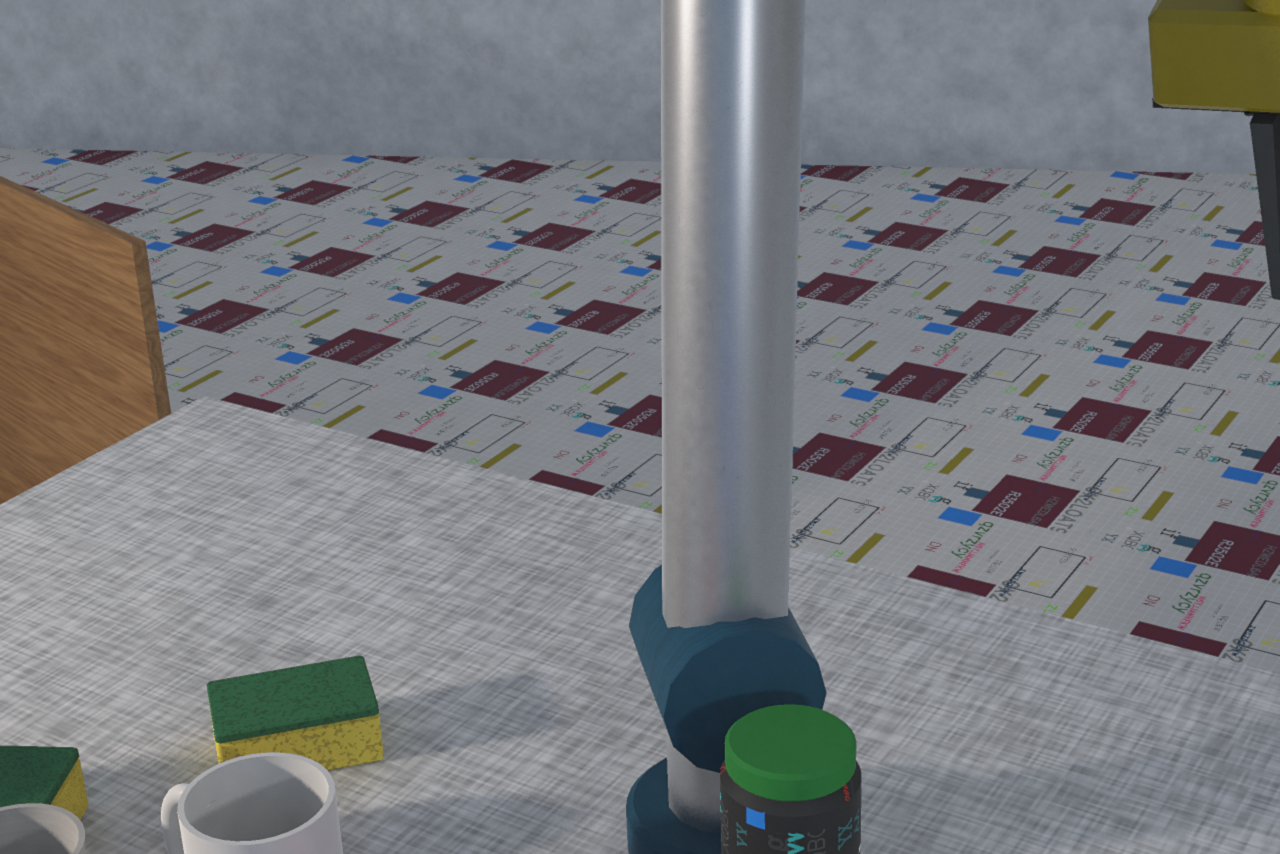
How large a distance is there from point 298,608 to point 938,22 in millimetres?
2979

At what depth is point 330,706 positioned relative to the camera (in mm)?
1154

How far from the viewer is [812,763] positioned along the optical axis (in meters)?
0.917

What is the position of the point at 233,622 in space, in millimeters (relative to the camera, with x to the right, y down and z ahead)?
(-267, 128, 1318)

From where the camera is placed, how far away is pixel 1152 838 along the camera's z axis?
107.7 centimetres

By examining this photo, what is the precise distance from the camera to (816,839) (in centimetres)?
92.1

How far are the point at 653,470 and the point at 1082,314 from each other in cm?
91.3

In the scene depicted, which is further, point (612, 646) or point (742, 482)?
point (612, 646)

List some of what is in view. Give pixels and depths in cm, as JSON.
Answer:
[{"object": "jar", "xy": [790, 784], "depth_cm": 90.9}]

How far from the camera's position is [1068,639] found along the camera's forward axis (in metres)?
1.262

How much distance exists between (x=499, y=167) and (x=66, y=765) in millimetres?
3250

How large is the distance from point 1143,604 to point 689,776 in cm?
163.8

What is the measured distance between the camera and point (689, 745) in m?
0.992

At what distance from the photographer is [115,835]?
43.81 inches

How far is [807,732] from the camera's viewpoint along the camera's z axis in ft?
3.081

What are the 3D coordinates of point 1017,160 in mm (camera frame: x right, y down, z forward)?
(777, -548, 4130)

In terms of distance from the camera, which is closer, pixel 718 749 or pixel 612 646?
pixel 718 749

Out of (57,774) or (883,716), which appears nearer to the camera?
(57,774)
